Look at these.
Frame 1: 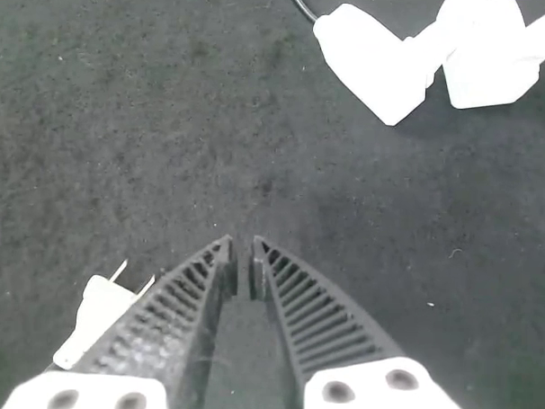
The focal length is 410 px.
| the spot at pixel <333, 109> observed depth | 7.4 inches |
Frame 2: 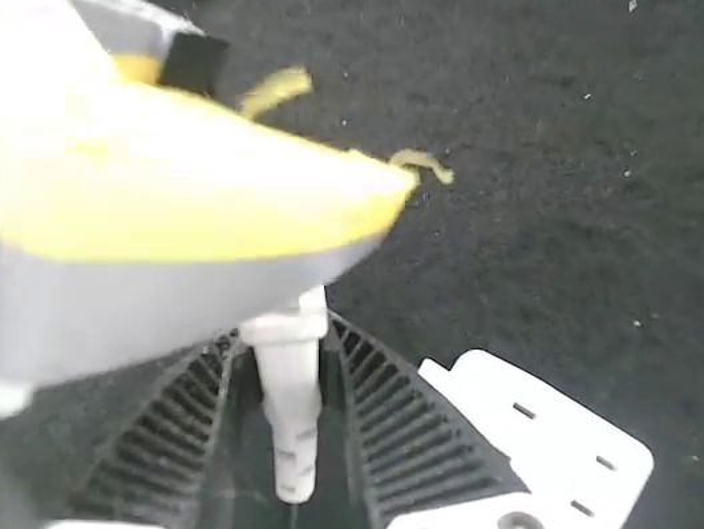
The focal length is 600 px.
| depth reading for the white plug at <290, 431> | 4.7 inches |
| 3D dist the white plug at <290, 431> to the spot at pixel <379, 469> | 1.3 inches |
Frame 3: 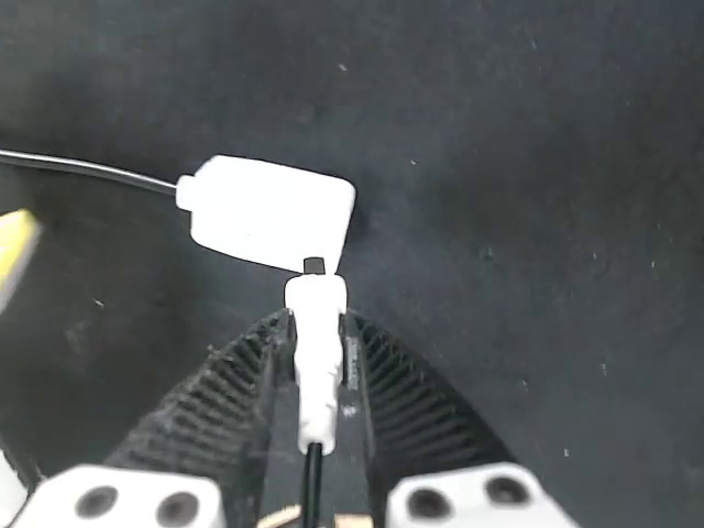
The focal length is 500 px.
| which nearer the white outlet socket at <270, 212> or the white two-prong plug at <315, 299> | the white two-prong plug |
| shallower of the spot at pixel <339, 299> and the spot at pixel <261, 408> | the spot at pixel <261, 408> |
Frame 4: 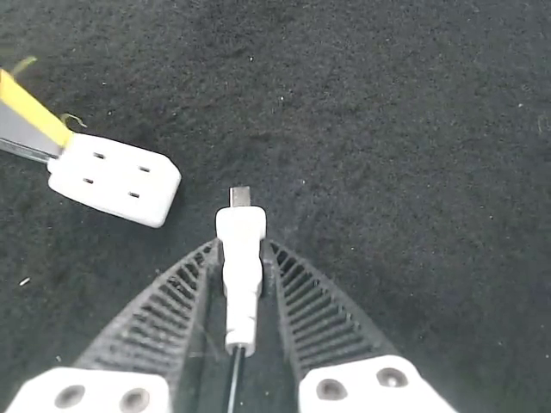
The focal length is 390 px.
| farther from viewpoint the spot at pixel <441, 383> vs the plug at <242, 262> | the spot at pixel <441, 383> |
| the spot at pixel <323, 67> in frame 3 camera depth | 6.2 inches |
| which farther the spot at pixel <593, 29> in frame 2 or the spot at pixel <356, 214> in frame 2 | the spot at pixel <593, 29> in frame 2 |
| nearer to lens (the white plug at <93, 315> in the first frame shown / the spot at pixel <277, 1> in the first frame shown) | the white plug at <93, 315> in the first frame shown |
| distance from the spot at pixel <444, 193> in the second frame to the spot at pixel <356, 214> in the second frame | 4.3 inches |
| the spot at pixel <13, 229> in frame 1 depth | 7.5 inches |
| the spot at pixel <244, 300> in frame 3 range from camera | 7.8 inches |
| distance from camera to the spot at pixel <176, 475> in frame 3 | 3.1 inches |
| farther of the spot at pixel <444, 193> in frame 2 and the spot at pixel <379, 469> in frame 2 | the spot at pixel <444, 193> in frame 2 |
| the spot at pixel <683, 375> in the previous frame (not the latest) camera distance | 8.0 inches |
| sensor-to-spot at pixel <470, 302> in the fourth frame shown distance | 6.8 inches |
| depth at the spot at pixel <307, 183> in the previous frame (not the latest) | 6.3 inches |
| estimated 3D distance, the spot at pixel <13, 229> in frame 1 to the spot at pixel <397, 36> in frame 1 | 7.9 inches |
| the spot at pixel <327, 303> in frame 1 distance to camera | 4.0 inches |
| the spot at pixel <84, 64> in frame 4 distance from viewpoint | 8.1 inches |
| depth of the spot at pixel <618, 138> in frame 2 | 7.5 inches |
